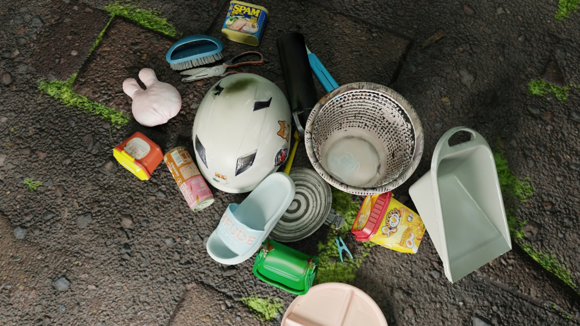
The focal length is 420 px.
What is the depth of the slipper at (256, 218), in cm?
88.7
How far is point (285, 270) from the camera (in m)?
0.827
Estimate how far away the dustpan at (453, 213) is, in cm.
84.2
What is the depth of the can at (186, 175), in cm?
94.9
